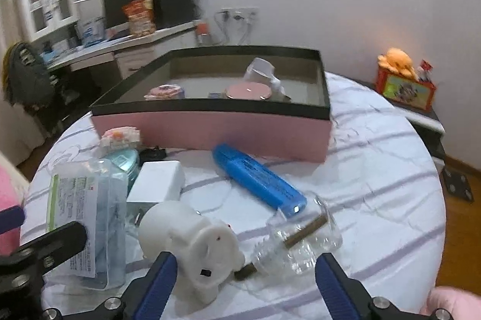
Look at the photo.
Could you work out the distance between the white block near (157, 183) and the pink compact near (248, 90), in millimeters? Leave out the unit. 121
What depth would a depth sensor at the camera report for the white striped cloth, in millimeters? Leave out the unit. 199
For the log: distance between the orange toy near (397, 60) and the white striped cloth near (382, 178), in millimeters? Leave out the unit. 1107
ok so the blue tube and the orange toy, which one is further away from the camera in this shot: orange toy
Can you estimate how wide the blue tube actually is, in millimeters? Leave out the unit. 26
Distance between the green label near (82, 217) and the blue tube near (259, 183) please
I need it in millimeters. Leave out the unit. 135
